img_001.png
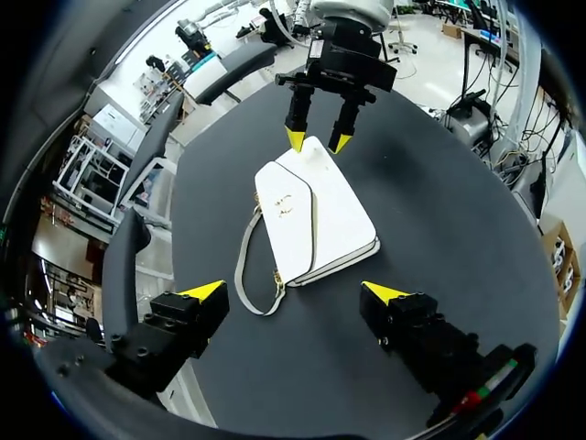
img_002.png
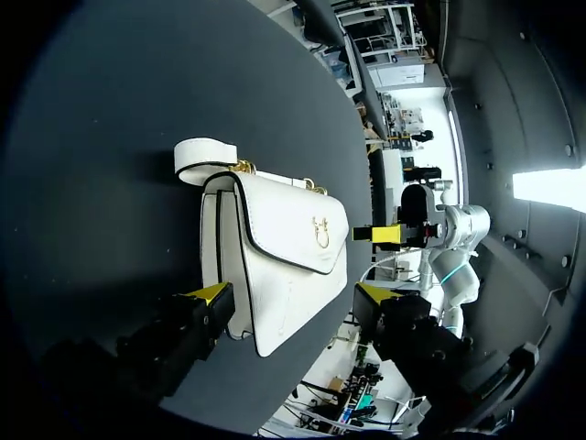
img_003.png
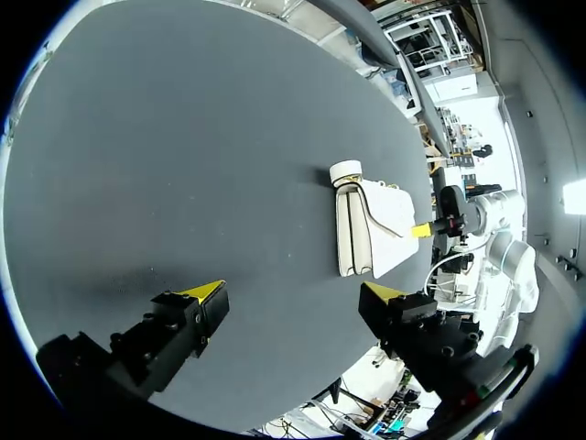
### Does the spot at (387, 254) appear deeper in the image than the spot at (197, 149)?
yes

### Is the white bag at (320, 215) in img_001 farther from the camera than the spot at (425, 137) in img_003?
no

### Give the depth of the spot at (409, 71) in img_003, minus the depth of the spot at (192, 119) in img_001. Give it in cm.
-243.1

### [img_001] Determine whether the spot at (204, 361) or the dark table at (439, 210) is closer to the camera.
dark table at (439, 210)

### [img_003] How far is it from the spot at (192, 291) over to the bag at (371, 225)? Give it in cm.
22.6

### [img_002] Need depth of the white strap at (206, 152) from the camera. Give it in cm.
10.8

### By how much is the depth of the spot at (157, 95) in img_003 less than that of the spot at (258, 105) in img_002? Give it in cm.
7.1

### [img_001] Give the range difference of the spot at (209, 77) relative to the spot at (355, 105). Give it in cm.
83.7

